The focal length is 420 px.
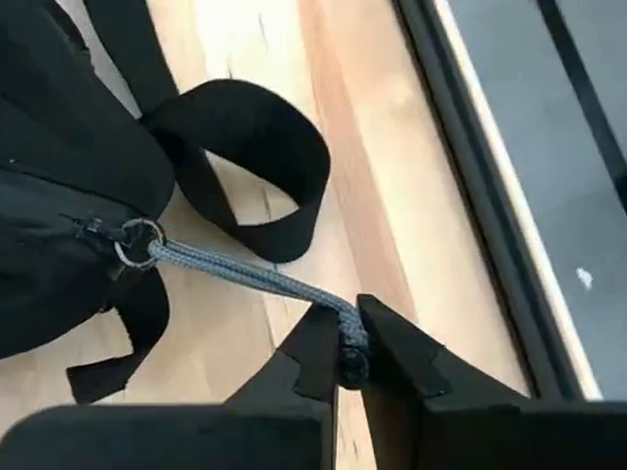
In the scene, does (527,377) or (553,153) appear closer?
(527,377)

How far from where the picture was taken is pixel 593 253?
3.982 feet

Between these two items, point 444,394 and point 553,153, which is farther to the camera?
point 553,153

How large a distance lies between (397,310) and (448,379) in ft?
0.660

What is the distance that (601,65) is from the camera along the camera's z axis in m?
1.401

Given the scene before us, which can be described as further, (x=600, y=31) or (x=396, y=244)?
(x=600, y=31)

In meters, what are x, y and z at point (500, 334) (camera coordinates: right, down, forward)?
(0.119, 0.063, 0.269)

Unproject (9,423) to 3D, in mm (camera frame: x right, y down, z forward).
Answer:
(-161, 100, 217)

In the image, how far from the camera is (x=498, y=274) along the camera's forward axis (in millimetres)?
278

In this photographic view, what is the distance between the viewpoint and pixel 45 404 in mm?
222

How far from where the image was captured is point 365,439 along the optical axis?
0.773 ft

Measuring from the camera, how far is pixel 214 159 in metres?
0.271

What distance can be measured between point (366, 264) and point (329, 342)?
0.617 ft

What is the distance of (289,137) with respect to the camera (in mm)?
255

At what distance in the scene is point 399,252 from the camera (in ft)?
0.878

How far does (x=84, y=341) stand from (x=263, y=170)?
14.4cm

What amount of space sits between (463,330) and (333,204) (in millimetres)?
113
